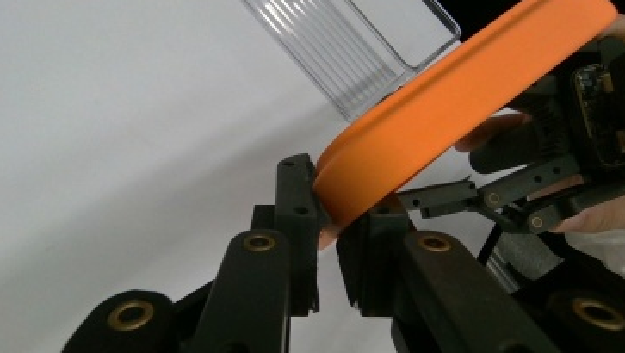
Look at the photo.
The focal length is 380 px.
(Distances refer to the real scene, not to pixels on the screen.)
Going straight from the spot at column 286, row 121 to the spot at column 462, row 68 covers 20.8 centimeters.
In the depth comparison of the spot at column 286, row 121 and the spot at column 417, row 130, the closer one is the spot at column 417, row 130.
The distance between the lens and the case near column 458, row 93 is 8.4 centimeters.
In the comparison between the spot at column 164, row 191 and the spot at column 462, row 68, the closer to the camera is the spot at column 462, row 68.
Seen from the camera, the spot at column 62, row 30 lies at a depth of 23.0 centimeters.
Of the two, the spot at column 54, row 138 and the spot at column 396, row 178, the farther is the spot at column 54, row 138.
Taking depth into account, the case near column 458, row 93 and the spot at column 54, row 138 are 21.1 centimeters apart.
